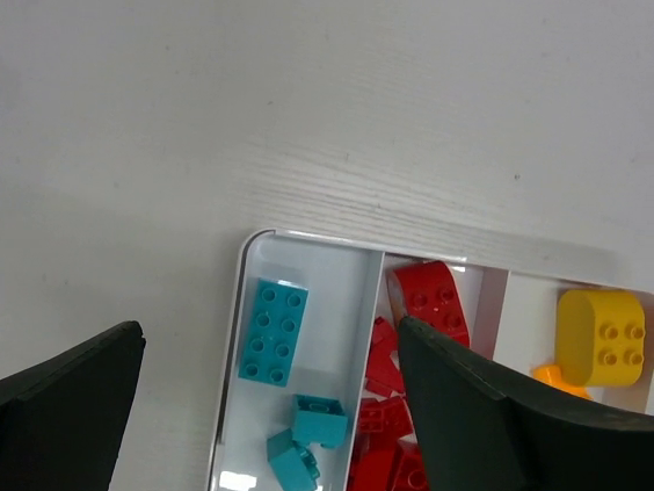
> If the yellow brick at (602, 336) were pushed to the right in the image, would it end up nearer the photo's centre?
no
> Would you be wrong to say the yellow brick at (602, 336) is in neither the centre nor the left of the picture?
no
